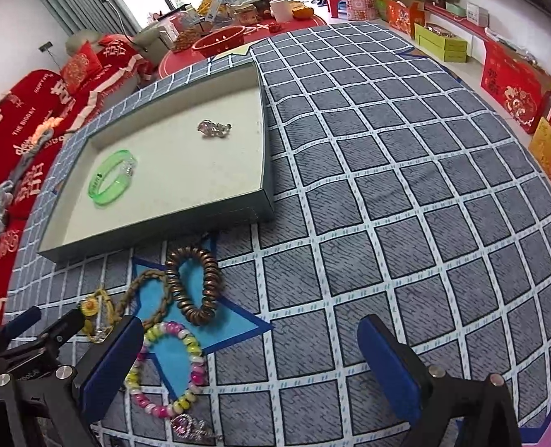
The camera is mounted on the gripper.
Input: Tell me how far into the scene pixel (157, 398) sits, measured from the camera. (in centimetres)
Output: around 13.1 centimetres
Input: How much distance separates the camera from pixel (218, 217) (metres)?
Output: around 0.172 metres
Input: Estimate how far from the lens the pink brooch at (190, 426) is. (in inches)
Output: around 4.4 inches
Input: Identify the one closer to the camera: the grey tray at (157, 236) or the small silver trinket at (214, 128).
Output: the grey tray
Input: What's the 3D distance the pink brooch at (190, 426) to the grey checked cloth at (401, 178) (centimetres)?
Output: around 22.3 centimetres
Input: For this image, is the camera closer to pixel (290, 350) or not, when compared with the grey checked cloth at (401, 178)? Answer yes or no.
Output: yes
